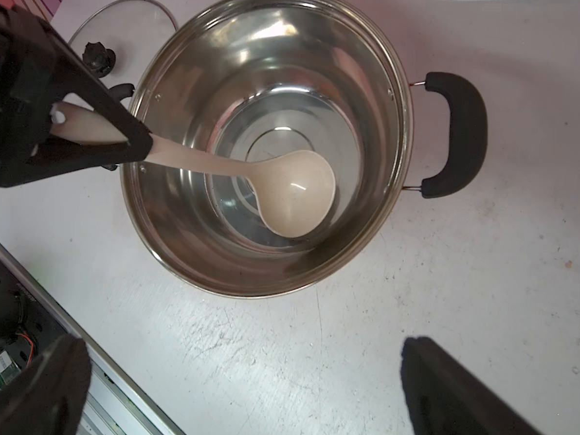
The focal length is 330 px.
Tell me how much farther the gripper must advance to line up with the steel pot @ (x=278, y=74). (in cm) Approx. 33.5 centimeters.
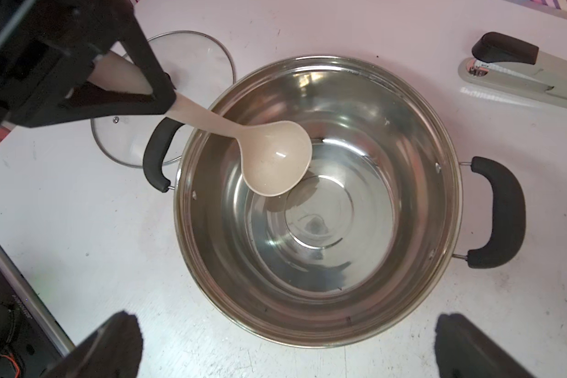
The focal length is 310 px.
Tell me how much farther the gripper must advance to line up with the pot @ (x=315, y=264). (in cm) Approx. 21.1 centimeters.
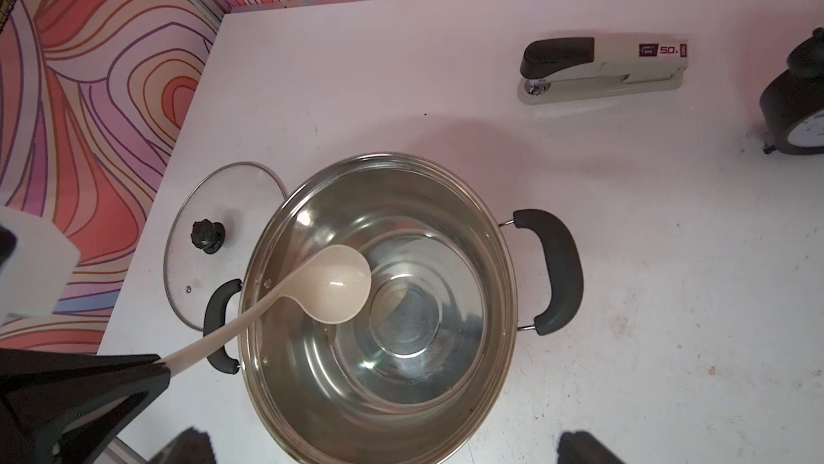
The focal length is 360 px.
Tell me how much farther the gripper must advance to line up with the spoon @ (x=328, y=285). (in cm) Approx. 25.8 centimeters.
